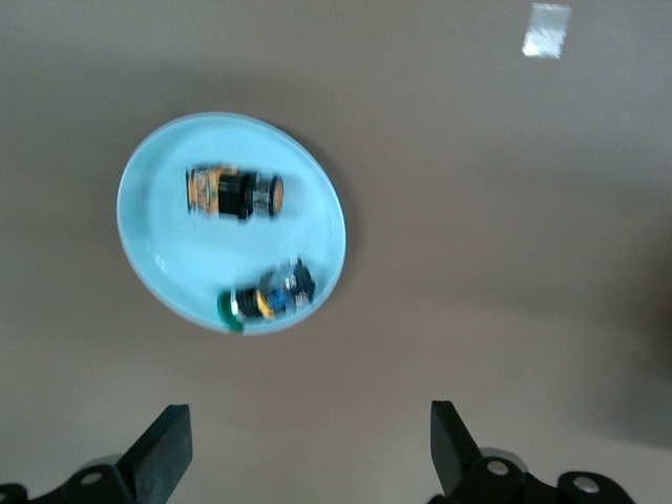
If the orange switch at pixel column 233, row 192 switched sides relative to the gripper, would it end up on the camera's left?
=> no
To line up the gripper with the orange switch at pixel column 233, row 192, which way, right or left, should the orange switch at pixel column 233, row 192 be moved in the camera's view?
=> right
